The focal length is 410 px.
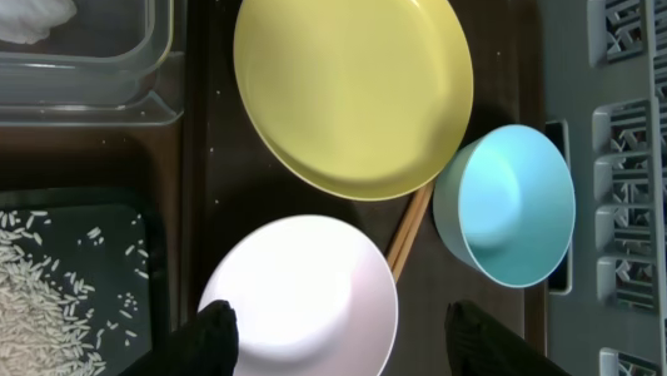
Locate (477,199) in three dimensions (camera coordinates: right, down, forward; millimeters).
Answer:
(120, 10, 338)

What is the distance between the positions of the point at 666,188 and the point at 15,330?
577 millimetres

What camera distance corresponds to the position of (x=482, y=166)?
0.34 meters

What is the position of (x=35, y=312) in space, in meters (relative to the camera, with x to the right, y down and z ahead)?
(-0.156, 0.065, 0.215)

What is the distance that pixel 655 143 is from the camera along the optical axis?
284mm

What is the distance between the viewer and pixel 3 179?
21.4 centimetres

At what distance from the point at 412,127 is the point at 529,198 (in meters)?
0.12

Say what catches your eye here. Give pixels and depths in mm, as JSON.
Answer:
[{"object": "white bowl", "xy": [298, 290], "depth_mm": 273}, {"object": "yellow plate", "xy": [354, 70], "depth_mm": 295}]

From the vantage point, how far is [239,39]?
9.76 inches

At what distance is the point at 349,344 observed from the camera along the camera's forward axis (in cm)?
27.1

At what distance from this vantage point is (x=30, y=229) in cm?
21.7

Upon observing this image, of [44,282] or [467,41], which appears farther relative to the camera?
[467,41]

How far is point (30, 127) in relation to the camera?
8.64 inches

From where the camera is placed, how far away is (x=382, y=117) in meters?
0.30

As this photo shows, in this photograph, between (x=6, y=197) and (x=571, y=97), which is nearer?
(x=6, y=197)

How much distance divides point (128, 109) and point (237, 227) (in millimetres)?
95

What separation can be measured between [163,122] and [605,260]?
1.108ft

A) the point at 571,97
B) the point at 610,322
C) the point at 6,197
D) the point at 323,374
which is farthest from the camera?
the point at 571,97
